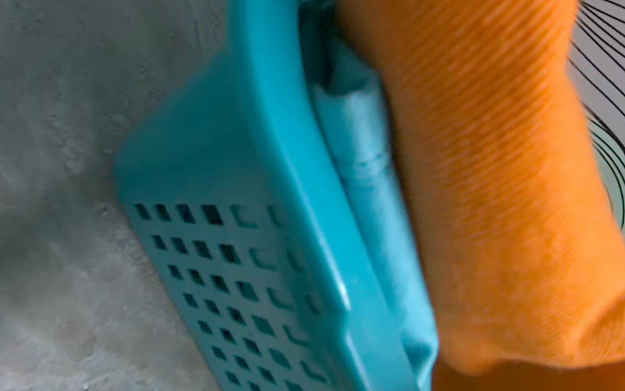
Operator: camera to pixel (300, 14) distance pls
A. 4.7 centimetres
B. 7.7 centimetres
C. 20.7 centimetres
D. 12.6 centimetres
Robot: B. 7.7 centimetres
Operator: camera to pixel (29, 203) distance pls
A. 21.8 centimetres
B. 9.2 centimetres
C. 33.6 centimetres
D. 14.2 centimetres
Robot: D. 14.2 centimetres
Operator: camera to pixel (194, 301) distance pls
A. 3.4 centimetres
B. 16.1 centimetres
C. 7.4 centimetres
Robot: B. 16.1 centimetres
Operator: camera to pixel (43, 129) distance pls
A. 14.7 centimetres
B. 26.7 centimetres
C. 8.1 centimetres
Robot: A. 14.7 centimetres
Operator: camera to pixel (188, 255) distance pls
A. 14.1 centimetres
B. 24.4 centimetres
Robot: A. 14.1 centimetres
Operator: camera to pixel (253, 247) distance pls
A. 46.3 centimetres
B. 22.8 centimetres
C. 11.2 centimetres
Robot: C. 11.2 centimetres
